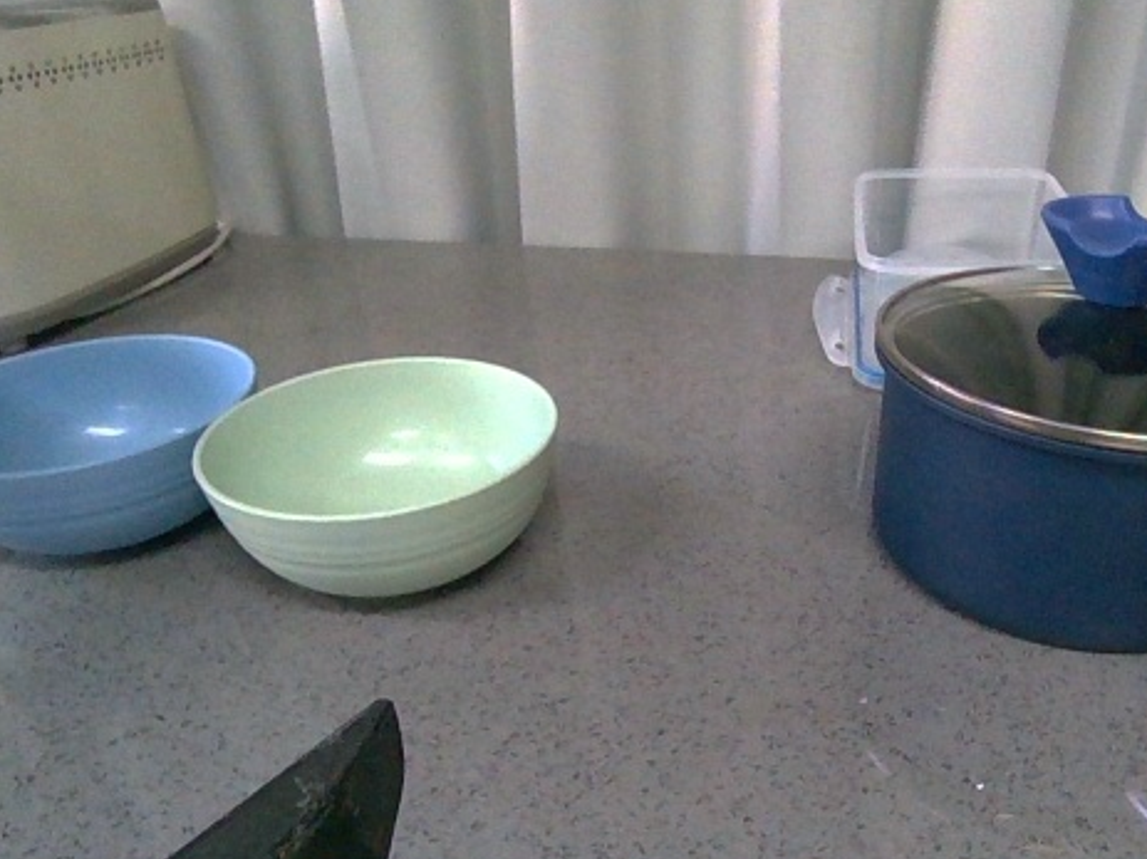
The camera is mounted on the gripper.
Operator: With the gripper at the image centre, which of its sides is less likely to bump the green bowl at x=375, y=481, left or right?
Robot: right
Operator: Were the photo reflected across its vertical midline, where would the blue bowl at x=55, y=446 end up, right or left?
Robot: right
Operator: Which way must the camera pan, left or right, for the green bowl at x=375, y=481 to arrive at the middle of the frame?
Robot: left
